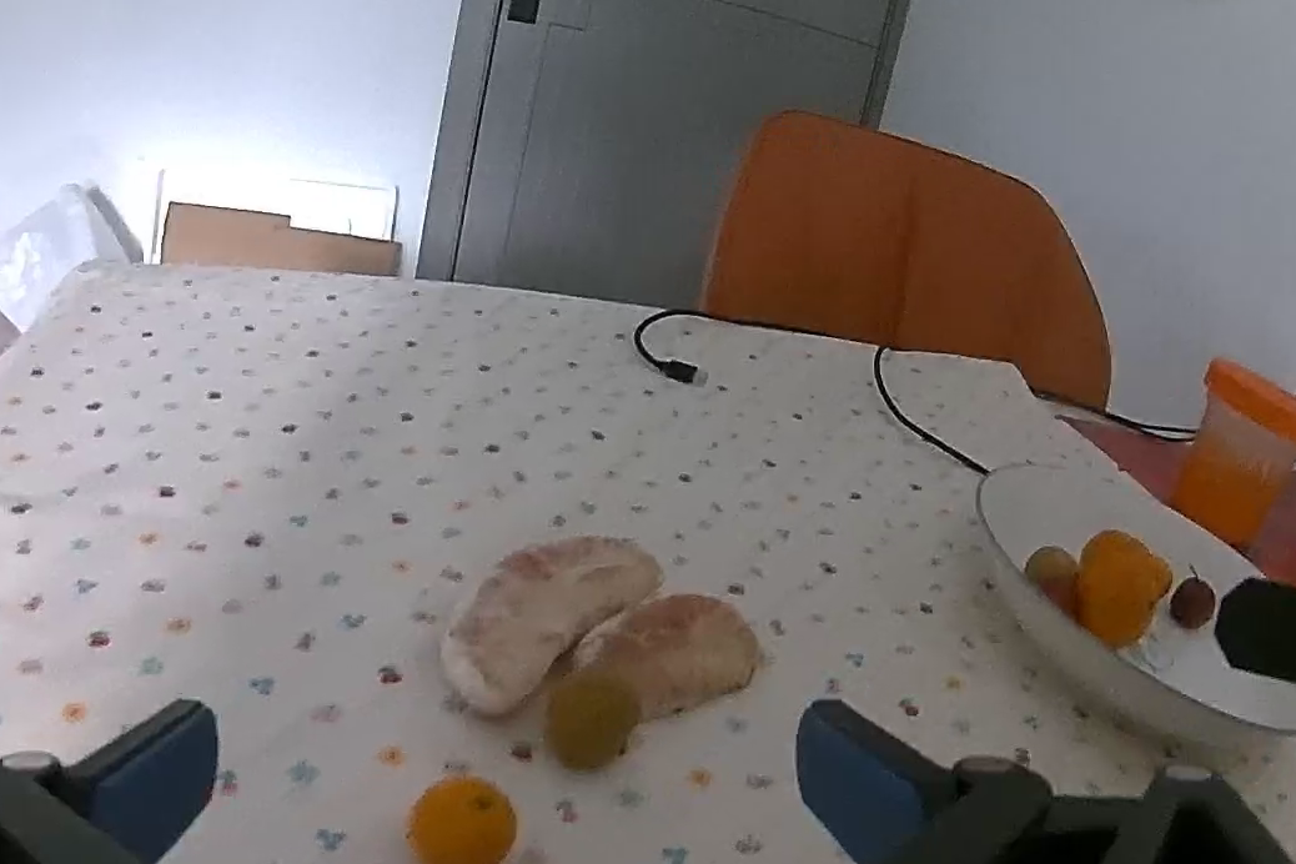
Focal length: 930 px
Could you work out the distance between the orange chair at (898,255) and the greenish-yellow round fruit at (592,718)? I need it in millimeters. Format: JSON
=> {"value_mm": 764}
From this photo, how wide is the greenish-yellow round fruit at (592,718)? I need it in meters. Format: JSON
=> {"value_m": 0.025}
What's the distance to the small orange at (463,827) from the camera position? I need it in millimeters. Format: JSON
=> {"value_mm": 207}
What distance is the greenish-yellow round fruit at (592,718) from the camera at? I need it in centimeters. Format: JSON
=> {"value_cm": 25.1}
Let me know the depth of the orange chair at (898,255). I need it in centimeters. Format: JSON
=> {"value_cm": 85.6}
